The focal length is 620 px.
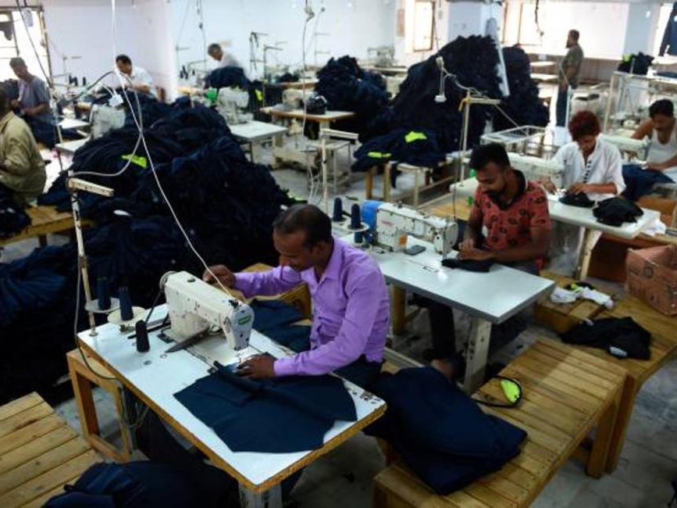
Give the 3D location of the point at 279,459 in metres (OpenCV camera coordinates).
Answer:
(-0.16, 0.56, 1.68)

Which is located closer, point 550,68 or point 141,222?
point 141,222

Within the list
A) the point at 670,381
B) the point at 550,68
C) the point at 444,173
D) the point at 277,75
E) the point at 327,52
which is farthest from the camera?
the point at 550,68

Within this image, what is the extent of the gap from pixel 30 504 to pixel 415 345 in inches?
92.9

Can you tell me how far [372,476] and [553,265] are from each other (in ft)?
8.93

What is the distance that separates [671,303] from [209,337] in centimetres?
249

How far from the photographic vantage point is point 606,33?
48.3 feet

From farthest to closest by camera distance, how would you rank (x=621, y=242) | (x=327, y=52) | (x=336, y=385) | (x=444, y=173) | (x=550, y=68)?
(x=550, y=68) > (x=327, y=52) > (x=444, y=173) > (x=621, y=242) > (x=336, y=385)

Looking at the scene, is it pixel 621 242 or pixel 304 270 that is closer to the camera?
pixel 304 270

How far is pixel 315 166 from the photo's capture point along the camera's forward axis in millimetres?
6129

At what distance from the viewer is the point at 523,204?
130 inches

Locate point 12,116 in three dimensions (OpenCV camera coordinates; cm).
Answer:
(-231, -98, 437)

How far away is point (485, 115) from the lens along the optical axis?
23.4ft

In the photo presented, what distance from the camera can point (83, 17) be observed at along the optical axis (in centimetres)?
1046

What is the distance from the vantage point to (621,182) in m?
4.26

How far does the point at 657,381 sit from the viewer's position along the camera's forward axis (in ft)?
11.5

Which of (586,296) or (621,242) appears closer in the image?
(586,296)

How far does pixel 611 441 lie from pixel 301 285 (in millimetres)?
1736

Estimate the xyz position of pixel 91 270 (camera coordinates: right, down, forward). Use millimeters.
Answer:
(-1515, 103, 3784)

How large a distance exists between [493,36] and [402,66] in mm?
6063

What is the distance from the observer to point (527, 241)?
335cm

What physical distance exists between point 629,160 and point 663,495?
363 centimetres

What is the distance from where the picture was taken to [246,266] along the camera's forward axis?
447 centimetres
